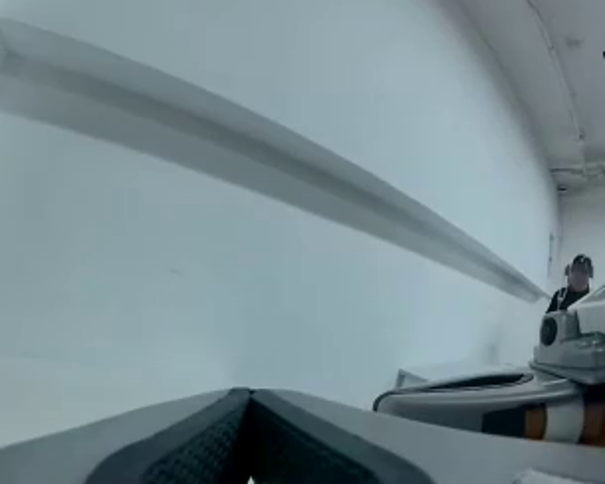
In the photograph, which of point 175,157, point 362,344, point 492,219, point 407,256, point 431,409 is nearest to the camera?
point 431,409

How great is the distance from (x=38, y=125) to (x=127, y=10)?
34.4 centimetres

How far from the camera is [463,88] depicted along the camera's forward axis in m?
1.58

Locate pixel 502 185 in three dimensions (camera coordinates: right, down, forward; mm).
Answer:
(1404, -387, 1954)

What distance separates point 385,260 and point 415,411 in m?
1.21

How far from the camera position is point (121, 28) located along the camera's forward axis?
497mm

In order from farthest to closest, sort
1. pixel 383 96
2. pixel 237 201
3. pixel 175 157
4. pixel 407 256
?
1. pixel 407 256
2. pixel 383 96
3. pixel 237 201
4. pixel 175 157

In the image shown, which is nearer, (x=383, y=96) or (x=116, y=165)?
(x=116, y=165)

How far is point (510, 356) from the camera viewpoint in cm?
285.9

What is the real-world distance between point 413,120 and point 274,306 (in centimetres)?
92.6

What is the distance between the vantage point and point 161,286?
0.72 m

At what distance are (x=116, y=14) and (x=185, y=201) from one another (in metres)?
0.49

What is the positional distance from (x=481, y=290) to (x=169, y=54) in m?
2.32

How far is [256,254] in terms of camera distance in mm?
899

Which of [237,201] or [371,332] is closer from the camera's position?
[237,201]

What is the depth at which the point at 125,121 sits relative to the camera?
2.118ft

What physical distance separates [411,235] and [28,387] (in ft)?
5.07

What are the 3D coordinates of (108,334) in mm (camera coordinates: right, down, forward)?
(-479, 236, 630)

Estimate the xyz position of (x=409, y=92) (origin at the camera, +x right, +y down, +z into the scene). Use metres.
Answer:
(0.463, -0.621, 1.186)

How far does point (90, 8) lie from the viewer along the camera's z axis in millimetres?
448

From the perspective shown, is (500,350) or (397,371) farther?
(500,350)

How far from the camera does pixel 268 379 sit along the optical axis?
0.94 metres

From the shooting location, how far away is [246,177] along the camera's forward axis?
872 mm
